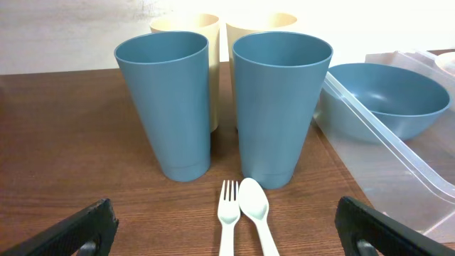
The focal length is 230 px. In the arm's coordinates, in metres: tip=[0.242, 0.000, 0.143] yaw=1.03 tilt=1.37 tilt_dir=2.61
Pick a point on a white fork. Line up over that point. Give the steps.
White fork: at (227, 203)
Spot straight below the gripper: below the picture
Offset right in the picture ≈ -0.004 m
Offset up in the picture ≈ 0.105 m
Picture right, in the arm's axes = (cos(yaw), sin(yaw)) = (cos(1.03), sin(1.03)) = (0.515, 0.857)
Picture up, in the arm's axes = (-sin(yaw), cos(yaw)) = (-0.857, 0.515)
Move = offset right × picture right + offset up × picture up = -0.004 × (0.515, 0.857) + 0.105 × (-0.857, 0.515) = (-0.092, 0.051) m
Target = tip + move = (0.242, 0.000) + (-0.092, 0.051) = (0.150, 0.051) m
Length of the move = √((-0.092)² + 0.051²) = 0.105 m
Lined up before moving (within 0.02 m)? 0.105 ≥ 0.02, so no
